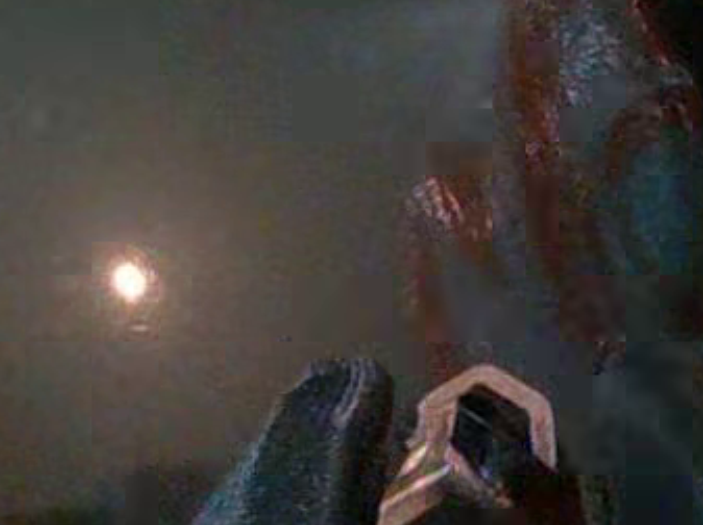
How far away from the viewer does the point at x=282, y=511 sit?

~69 millimetres

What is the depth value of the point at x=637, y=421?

~80 millimetres

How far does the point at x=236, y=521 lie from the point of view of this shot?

~69 millimetres

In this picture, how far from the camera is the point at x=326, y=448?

~77 millimetres

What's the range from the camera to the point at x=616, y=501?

~83 millimetres

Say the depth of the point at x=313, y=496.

~71 millimetres

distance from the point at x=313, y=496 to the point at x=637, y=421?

~33 millimetres

